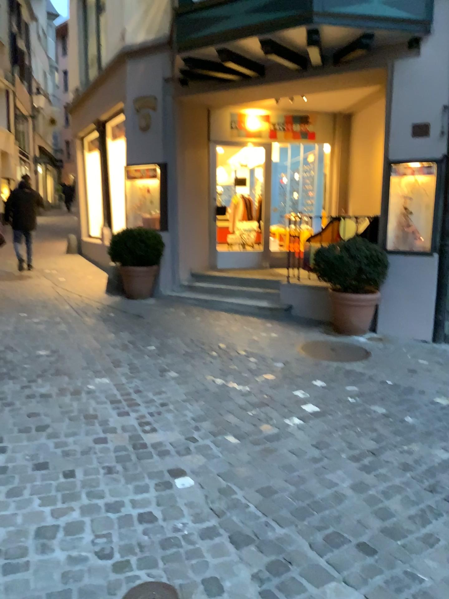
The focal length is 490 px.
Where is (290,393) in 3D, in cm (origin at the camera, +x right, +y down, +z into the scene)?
(49, 74, 364)

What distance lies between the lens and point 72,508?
2168 millimetres

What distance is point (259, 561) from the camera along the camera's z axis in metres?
1.89

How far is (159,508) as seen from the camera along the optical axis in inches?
86.4

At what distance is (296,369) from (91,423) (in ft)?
6.06

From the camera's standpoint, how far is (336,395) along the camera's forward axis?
364 cm

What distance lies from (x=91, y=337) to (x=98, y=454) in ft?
7.77

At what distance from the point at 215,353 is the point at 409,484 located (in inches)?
91.2

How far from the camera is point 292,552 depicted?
1938mm

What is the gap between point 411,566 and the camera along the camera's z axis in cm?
189

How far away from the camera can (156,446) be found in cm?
277

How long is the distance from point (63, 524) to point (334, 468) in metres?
1.37

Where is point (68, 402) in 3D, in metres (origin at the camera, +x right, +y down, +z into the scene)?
(-1.04, 0.73, 3.31)

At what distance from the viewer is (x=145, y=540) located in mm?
1979

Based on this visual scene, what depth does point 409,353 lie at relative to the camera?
475cm

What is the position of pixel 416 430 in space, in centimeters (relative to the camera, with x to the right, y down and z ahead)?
(121, 86, 309)

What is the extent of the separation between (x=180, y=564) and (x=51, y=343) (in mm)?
3162
